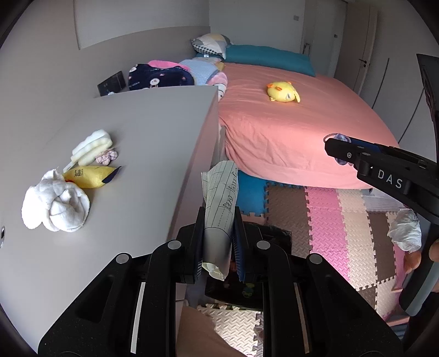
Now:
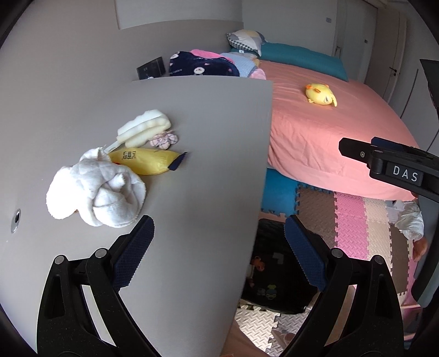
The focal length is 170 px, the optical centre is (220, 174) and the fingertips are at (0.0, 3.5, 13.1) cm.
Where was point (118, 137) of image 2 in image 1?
[72, 157]
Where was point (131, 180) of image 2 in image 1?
[77, 193]
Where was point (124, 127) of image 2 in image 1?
[77, 147]
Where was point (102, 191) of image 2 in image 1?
[55, 203]
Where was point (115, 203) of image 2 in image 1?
[64, 212]
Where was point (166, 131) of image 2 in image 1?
[108, 148]
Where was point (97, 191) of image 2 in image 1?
[51, 203]
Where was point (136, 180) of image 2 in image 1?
[80, 193]
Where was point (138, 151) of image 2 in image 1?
[85, 169]
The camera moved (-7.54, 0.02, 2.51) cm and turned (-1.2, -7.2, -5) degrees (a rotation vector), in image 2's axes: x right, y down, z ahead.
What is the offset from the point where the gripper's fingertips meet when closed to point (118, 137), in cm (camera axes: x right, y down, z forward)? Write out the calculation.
Same point in image 1: (72, 157)
Lens distortion: too large to triangulate
Depth ~ 21.0 cm
Right of the camera ~ -14.8 cm
Down from the camera ~ -5.5 cm
From the fingertips = (right, down, depth) - fingertips = (-14.8, -5.5, 21.0) - (0.0, 3.5, 13.1) = (-14.8, -9.0, 7.9) cm
Between the fingers? no
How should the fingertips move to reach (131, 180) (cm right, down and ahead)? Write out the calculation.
Same point in image 1: (77, 193)
Lens distortion: too large to triangulate
Depth ~ 15.9 cm
Right of the camera ~ -9.2 cm
Down from the camera ~ 0.6 cm
From the fingertips = (right, down, depth) - fingertips = (-9.2, 0.6, 15.9) - (0.0, 3.5, 13.1) = (-9.2, -2.9, 2.8) cm
Between the fingers? no
